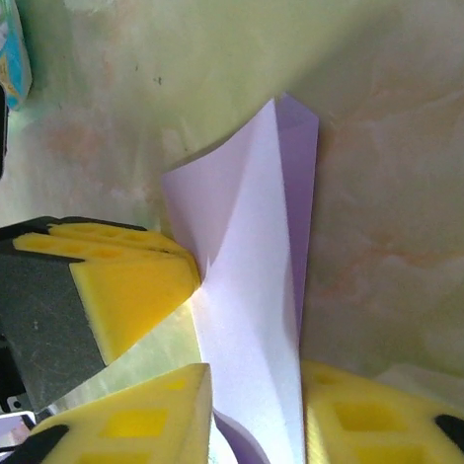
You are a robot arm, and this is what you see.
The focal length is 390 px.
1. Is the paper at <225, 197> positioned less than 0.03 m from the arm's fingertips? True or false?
false
